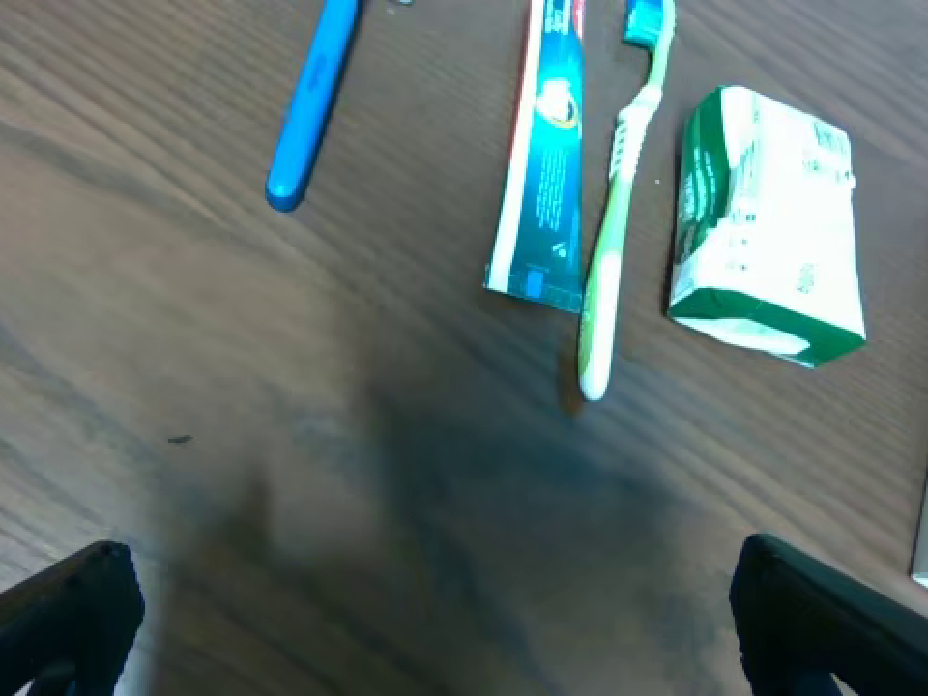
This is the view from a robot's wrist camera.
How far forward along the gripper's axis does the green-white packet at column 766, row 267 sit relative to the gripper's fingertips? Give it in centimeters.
Close to 10.8 cm.
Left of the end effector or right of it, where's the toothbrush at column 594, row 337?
Right, I think.
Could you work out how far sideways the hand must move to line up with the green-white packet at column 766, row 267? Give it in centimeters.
It comes to 10.4 cm to the right.
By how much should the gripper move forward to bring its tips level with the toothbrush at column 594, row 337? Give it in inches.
4.1 in ahead.
